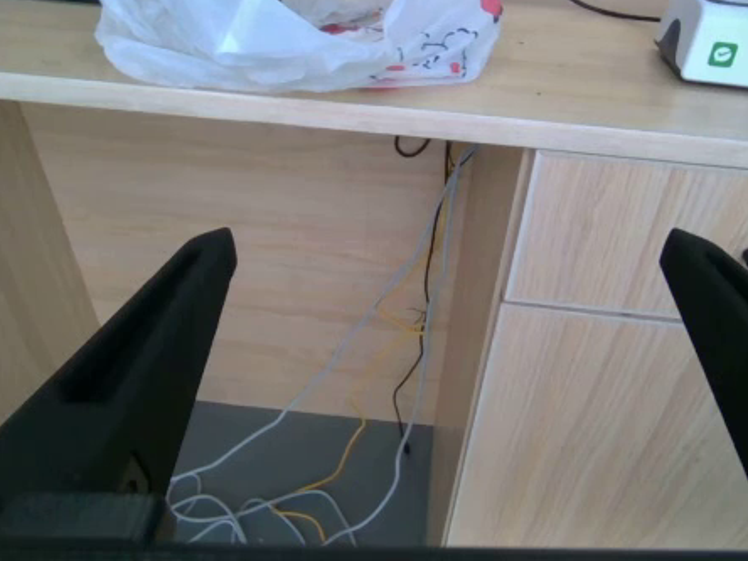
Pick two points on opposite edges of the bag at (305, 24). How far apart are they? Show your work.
True size ~ 27.7 cm
Edge pixels: (98, 24), (499, 24)
Size in pixels = 499 - 98 = 401 px
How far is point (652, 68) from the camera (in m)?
0.435
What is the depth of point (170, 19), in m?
0.286
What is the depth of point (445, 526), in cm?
62.3
